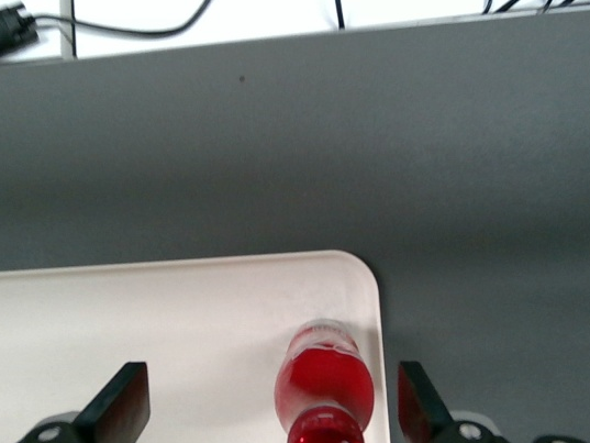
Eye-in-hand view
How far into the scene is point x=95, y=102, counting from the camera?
Around 35.6 cm.
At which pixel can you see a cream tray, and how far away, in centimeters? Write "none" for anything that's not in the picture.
x=104, y=312, 33.3 cm
